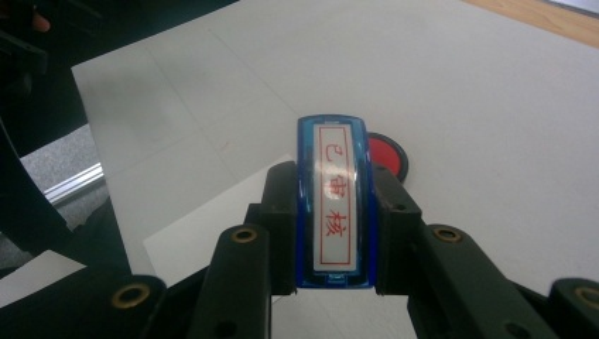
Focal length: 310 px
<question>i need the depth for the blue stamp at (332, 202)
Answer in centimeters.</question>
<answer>8.7 centimeters.</answer>
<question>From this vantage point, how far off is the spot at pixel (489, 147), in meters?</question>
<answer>0.268 meters.</answer>
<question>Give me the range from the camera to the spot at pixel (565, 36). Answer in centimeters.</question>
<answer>35.4 centimeters.</answer>
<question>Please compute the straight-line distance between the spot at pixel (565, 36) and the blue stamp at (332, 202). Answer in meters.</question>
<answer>0.434 meters.</answer>
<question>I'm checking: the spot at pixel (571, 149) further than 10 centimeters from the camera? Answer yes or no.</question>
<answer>Yes.</answer>
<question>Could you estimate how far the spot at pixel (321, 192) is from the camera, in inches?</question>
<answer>3.5 inches.</answer>
